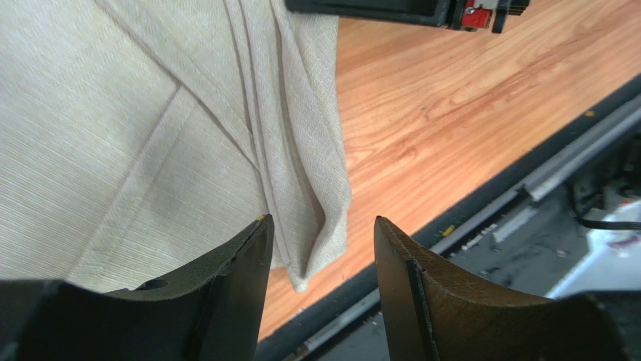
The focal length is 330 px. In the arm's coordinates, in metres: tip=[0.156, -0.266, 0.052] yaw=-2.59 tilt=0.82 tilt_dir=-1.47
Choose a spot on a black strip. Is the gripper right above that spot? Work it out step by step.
Black strip: pixel (283, 342)
Where the gripper would land: (289, 204)
Gap right in the picture ≈ 0.000 m
Gap up in the picture ≈ -0.101 m
Picture right, in the arm's axes = (cos(yaw), sin(yaw)) = (cos(-2.59), sin(-2.59)) = (-0.852, -0.524)
Picture up, in the arm's axes = (-sin(yaw), cos(yaw)) = (0.524, -0.852)
Move = gap right × picture right + gap up × picture up = 0.000 × (-0.852, -0.524) + (-0.101) × (0.524, -0.852) = (-0.053, 0.086) m
Goal = tip + move = (0.156, -0.266) + (-0.053, 0.086) = (0.103, -0.180) m
Distance to move = √((-0.053)² + 0.086²) = 0.101 m
Lined up (within 0.02 m)? 0.101 ≥ 0.02, so no
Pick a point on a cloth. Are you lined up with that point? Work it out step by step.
Cloth: pixel (172, 137)
Where the gripper would land: (289, 204)
Gap right in the picture ≈ -0.061 m
Gap up in the picture ≈ 0.039 m
Picture right, in the arm's axes = (cos(yaw), sin(yaw)) = (cos(-2.59), sin(-2.59)) = (-0.852, -0.524)
Picture up, in the arm's axes = (-sin(yaw), cos(yaw)) = (0.524, -0.852)
Move = gap right × picture right + gap up × picture up = -0.061 × (-0.852, -0.524) + 0.039 × (0.524, -0.852) = (0.072, -0.001) m
Goal = tip + move = (0.156, -0.266) + (0.072, -0.001) = (0.228, -0.267) m
Distance to move = √(0.072² + (-0.001)²) = 0.072 m
Lined up (within 0.02 m)? 0.072 ≥ 0.02, so no
